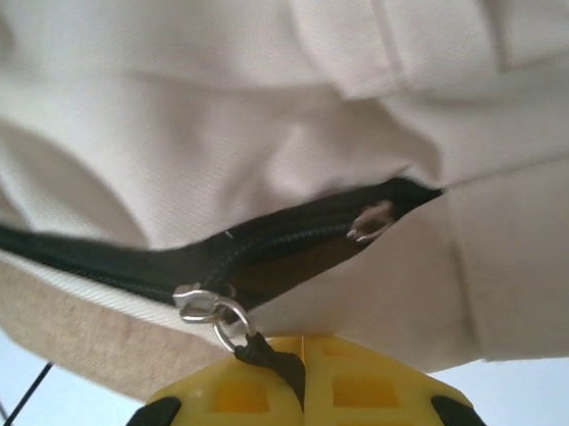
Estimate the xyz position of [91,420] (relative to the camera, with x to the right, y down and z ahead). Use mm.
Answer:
(-104, 112, 221)

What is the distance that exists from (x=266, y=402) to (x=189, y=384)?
1.3 centimetres

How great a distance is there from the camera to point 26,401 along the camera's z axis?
0.802ft

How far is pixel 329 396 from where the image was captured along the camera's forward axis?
0.064 meters

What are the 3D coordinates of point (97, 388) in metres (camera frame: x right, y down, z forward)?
(-0.101, 0.095, 0.220)

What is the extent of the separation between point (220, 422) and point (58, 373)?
0.221m

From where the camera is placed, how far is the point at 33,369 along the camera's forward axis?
24.2 cm

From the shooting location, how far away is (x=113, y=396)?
8.42 inches

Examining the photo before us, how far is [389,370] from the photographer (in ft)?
0.232

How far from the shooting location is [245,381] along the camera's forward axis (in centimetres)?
7.1

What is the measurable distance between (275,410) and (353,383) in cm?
1.6

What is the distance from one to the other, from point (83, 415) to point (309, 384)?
8.29 inches

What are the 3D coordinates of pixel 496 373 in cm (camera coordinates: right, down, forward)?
(7.1, 5.4, 13.3)

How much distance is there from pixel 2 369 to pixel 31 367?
28 mm

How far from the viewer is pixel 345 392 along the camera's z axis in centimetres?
7.1

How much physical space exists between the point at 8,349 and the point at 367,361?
0.863 feet

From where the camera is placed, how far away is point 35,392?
0.241 metres

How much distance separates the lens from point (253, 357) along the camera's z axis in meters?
0.078
